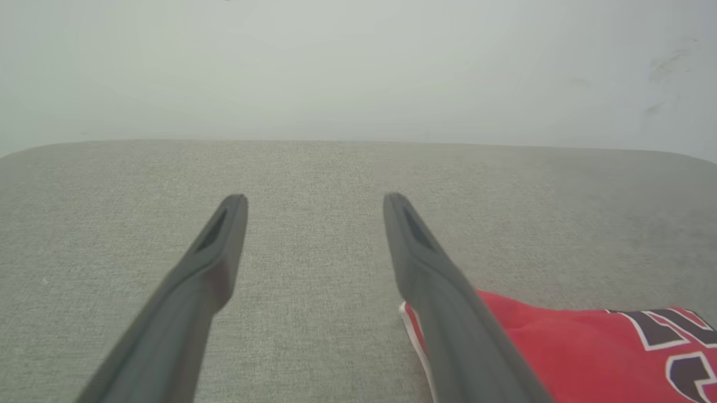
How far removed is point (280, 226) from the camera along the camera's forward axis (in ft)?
0.999

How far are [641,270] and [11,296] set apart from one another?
0.490m

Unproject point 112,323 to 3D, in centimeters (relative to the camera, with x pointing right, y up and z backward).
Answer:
(-15.7, -7.9, -21.1)

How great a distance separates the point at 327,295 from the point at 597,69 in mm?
700

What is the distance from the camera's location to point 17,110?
1.750 feet

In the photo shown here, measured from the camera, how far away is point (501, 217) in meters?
0.350

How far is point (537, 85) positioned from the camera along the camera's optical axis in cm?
66.1

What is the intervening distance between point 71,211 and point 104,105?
36.4 centimetres

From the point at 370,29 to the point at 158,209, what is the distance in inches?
17.17

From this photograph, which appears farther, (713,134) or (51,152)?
(713,134)

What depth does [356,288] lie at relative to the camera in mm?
259

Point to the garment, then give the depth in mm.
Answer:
(619, 367), 212 mm

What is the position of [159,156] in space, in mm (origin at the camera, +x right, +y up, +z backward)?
(-242, 55, -398)

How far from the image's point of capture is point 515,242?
321 mm

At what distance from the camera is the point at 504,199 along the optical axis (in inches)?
14.95

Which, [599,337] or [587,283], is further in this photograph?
[587,283]

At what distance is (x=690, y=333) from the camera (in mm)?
232

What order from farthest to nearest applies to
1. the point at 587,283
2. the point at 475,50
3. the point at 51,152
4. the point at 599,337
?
the point at 475,50, the point at 51,152, the point at 587,283, the point at 599,337
